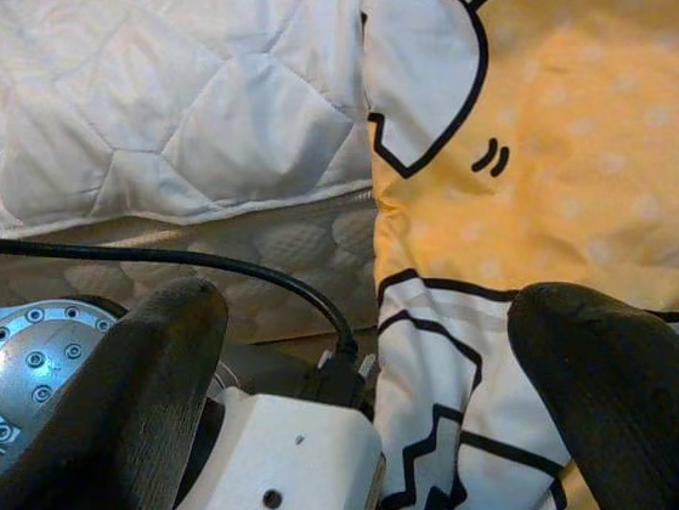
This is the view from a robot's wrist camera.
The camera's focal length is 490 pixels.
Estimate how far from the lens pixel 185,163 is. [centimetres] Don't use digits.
thirty-five centimetres
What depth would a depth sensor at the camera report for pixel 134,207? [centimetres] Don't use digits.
thirty-eight centimetres
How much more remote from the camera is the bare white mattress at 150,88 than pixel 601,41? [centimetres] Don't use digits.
eleven centimetres
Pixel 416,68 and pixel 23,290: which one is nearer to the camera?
pixel 416,68
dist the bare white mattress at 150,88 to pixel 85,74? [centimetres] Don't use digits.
seven centimetres
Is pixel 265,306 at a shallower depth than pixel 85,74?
no
